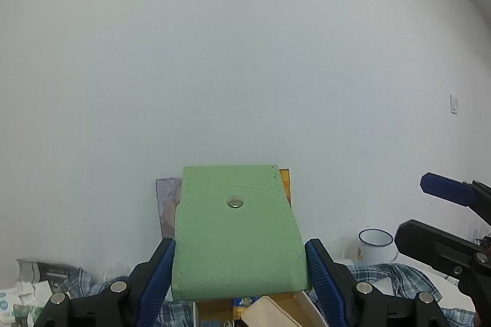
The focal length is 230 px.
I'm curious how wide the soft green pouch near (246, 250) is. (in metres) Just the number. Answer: 0.066
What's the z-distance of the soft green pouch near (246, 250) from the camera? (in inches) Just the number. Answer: 4.3
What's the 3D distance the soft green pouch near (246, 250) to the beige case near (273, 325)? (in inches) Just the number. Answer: 14.1
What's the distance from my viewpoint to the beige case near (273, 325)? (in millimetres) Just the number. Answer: 369
